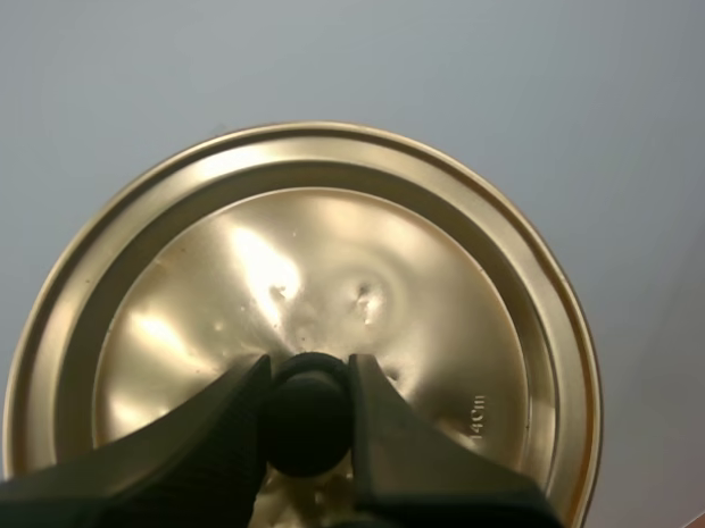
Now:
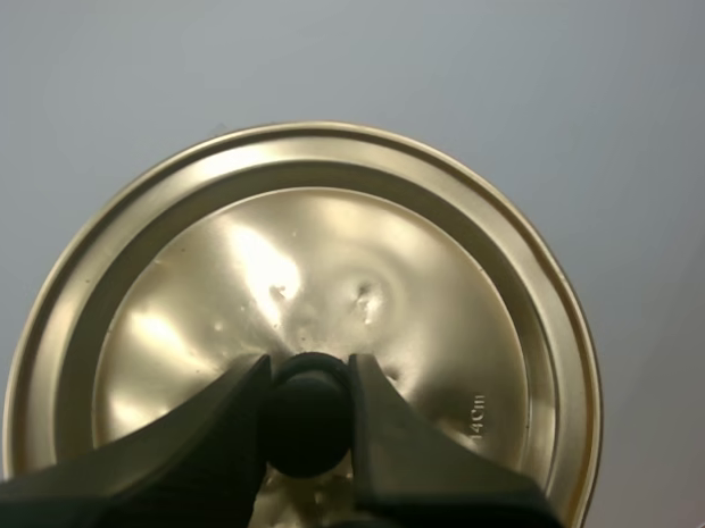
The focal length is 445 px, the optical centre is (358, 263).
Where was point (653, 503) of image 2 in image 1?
[647, 496]
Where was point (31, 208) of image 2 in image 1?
[23, 203]
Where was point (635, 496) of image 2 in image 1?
[629, 489]
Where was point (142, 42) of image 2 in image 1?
[135, 35]
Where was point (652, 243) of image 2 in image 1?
[647, 238]
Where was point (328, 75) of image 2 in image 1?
[323, 69]
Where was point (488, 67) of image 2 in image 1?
[484, 61]
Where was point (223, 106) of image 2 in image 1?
[217, 100]
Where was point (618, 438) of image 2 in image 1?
[613, 432]
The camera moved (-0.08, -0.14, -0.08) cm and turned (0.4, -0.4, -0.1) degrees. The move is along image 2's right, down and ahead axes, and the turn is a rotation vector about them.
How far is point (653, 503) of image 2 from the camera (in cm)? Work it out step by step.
In image 1: (647, 496)
Lens distortion: small
With the camera's turn undone = (647, 496) rotated by (-0.4, 0.4, 0.1) degrees = (652, 502)
Disparity in x = 652 - 653 = -1 px, too small to triangulate
Estimated depth: about 46.0 cm
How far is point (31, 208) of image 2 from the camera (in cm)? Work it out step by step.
In image 1: (23, 203)
Lens distortion: small
With the camera's turn undone = (23, 203) rotated by (-0.4, 0.4, 0.1) degrees = (28, 206)
Disparity in x = 28 - 31 = -3 px, too small to triangulate
Estimated depth: about 31.4 cm
